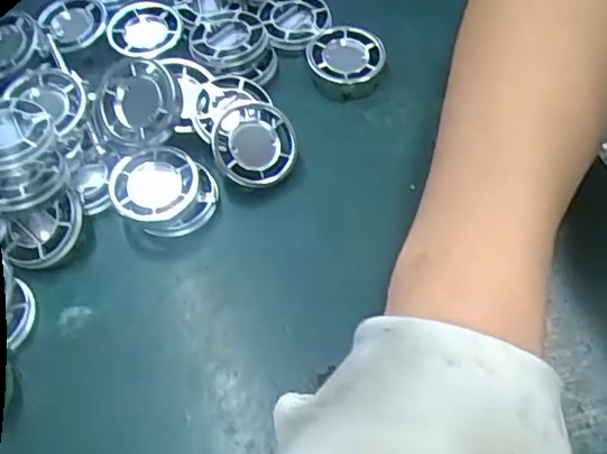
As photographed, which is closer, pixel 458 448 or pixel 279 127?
pixel 458 448

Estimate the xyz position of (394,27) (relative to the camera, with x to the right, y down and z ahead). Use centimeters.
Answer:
(4.7, -10.4, 35.1)

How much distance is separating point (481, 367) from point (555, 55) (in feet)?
0.457

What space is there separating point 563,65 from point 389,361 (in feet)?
0.466

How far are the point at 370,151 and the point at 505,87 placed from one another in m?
0.082

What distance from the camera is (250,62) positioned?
0.334m

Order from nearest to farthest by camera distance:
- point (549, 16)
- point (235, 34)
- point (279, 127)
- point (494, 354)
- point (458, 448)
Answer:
point (458, 448), point (494, 354), point (549, 16), point (279, 127), point (235, 34)

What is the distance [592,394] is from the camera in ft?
0.848

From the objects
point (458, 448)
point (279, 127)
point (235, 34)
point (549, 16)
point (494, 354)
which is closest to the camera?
point (458, 448)

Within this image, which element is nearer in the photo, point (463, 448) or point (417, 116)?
point (463, 448)

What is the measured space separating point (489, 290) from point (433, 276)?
0.018 m

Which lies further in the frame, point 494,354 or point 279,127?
point 279,127

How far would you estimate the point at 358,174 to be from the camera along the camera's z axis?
0.316 meters

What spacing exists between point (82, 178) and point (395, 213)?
0.147 m

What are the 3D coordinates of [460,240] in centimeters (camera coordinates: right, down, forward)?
(5.2, 0.4, 22.5)

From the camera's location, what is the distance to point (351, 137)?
1.067ft

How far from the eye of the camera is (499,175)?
0.234 metres

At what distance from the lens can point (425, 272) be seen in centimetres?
22.2

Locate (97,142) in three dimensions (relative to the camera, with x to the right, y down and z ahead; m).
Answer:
(-0.094, -0.038, 0.309)

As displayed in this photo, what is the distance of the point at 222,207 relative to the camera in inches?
12.07

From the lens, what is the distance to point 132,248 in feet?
0.995

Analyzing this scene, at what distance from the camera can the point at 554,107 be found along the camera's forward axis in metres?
0.250

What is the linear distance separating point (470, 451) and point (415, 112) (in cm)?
19.8
